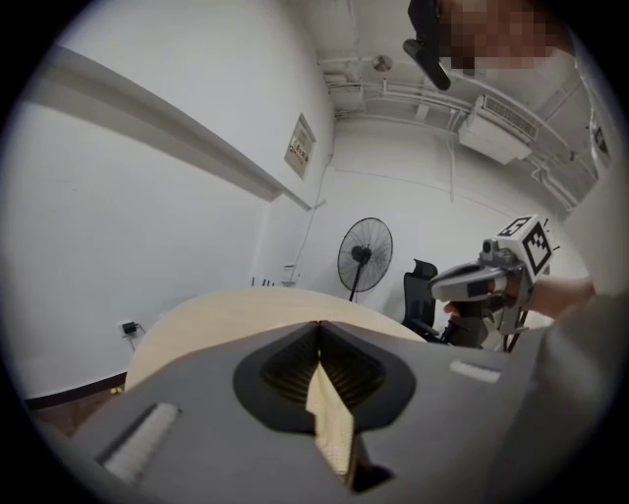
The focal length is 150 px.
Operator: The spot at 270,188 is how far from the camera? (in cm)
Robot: 127 cm
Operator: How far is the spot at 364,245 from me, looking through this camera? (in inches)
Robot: 56 in
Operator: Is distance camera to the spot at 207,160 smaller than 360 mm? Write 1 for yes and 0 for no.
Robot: 0
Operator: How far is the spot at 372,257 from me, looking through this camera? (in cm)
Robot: 138 cm
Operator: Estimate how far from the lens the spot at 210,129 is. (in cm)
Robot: 51 cm
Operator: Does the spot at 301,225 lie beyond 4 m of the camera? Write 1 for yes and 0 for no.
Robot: 0
